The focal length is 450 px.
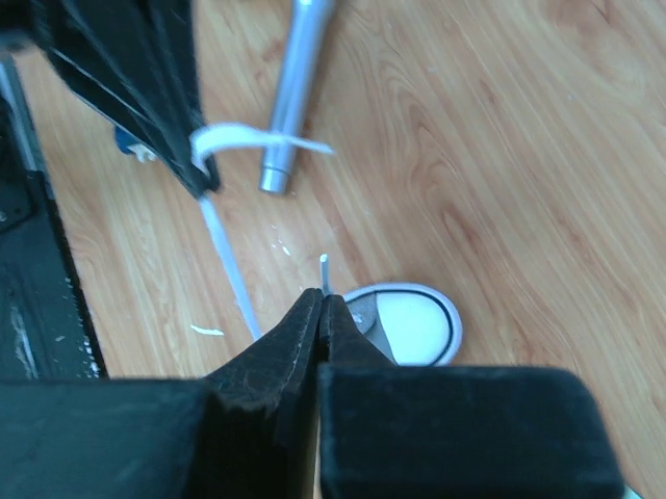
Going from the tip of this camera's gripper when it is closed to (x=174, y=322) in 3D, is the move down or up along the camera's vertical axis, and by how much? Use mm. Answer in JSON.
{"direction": "down", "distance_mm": 54}

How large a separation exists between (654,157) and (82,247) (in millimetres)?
546

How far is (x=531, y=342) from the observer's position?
363mm

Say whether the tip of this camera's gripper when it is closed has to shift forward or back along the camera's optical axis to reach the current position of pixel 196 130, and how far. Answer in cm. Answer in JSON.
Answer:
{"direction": "forward", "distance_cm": 3.3}

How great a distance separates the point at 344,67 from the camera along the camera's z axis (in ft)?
1.440

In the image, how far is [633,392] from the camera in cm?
34.2

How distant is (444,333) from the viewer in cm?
33.9

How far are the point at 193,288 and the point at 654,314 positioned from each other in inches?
15.76

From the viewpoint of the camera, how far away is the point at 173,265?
17.45 inches

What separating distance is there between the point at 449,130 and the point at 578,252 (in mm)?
153

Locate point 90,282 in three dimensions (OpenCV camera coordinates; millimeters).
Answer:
(-249, 34, 460)

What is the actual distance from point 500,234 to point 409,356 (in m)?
0.135

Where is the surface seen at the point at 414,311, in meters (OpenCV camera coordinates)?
(0.063, 0.048, 0.345)

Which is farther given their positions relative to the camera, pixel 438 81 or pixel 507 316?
pixel 438 81

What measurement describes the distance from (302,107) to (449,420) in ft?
1.348

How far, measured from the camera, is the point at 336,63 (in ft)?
1.447

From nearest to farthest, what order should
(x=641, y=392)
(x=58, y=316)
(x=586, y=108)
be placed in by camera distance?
(x=641, y=392) → (x=586, y=108) → (x=58, y=316)

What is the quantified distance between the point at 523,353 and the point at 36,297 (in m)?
0.479

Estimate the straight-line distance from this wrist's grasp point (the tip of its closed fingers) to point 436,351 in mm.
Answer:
213

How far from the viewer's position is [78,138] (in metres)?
0.492

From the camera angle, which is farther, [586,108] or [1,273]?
[1,273]

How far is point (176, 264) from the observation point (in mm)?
442

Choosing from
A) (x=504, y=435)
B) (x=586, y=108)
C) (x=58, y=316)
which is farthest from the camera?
(x=58, y=316)

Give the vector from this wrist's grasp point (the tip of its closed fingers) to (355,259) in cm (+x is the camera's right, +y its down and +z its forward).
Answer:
(2.4, -0.8, 25.6)

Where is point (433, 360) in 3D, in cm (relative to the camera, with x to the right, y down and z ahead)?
(7.6, 8.4, 33.6)

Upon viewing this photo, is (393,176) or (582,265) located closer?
(582,265)

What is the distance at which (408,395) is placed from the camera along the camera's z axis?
33mm
